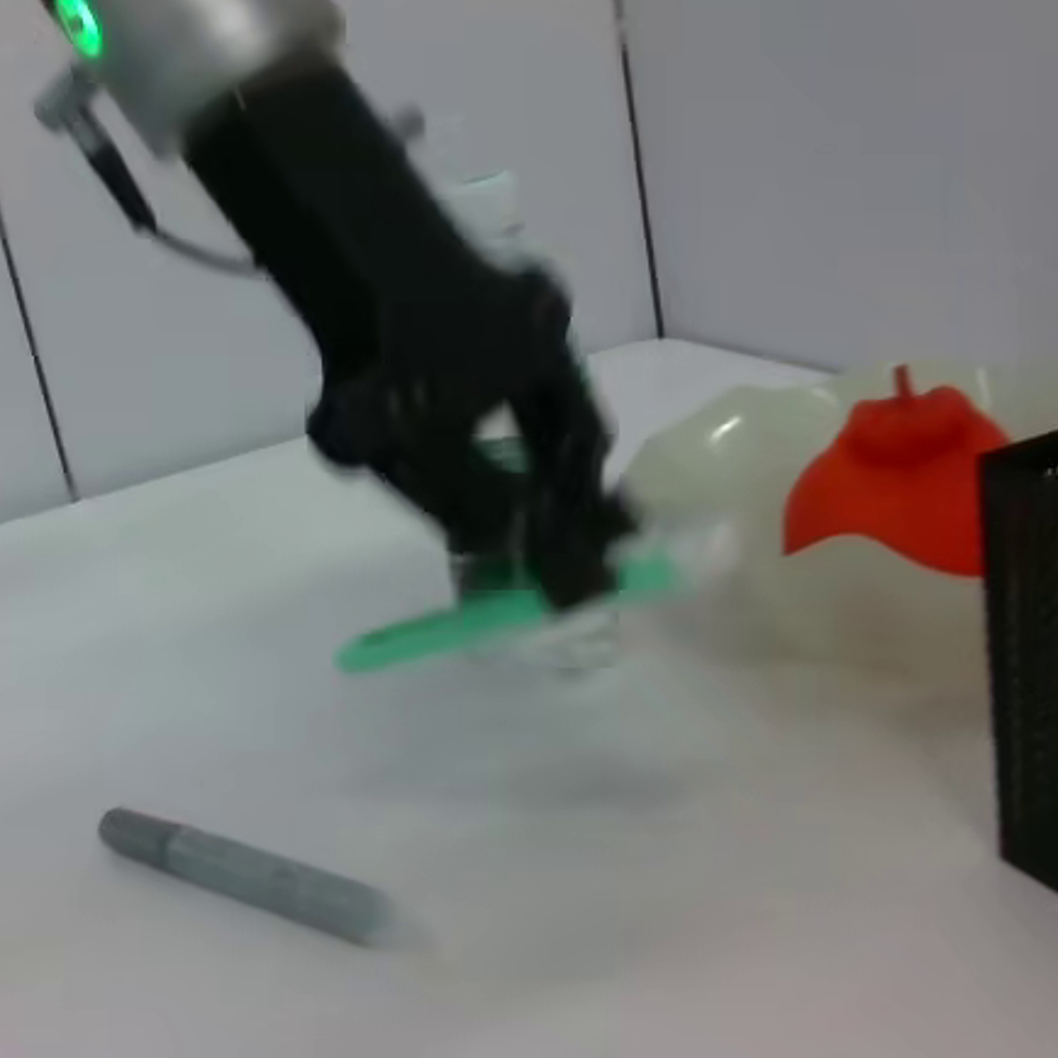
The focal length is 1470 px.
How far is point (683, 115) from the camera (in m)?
0.886
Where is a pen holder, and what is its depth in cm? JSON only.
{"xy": [1034, 483], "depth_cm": 33.1}
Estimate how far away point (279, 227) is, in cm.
36.5
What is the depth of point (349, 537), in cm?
72.5
